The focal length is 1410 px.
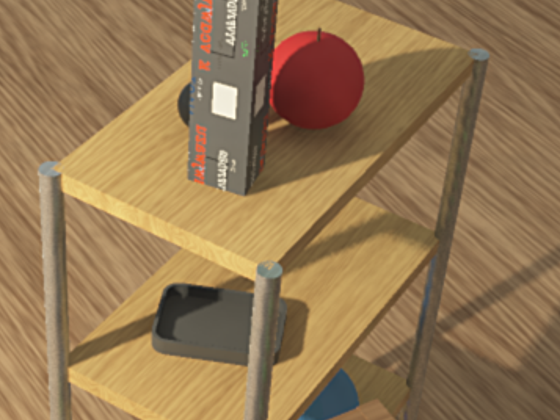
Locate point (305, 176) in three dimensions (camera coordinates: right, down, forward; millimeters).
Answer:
(18, -24, 995)

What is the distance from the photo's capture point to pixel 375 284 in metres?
1.199

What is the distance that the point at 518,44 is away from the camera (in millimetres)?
2269

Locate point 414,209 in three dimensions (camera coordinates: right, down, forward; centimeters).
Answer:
(18.4, -0.1, 192.2)

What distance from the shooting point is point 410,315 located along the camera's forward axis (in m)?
1.756

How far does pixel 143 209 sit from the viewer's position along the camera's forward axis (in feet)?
3.130

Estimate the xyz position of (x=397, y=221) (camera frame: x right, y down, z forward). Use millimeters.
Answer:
(106, 11, 1267)

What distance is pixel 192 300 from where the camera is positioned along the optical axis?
1.163 metres

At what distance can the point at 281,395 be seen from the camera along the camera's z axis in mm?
1091

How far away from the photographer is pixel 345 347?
1138 millimetres

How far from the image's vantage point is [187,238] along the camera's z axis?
943mm

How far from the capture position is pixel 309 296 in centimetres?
118.1
